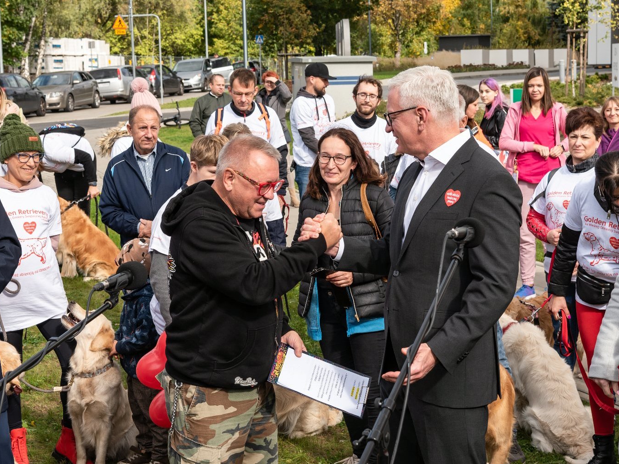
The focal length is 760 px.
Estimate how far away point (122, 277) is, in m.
3.12
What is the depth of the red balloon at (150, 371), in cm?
403.5
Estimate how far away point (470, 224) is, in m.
2.76
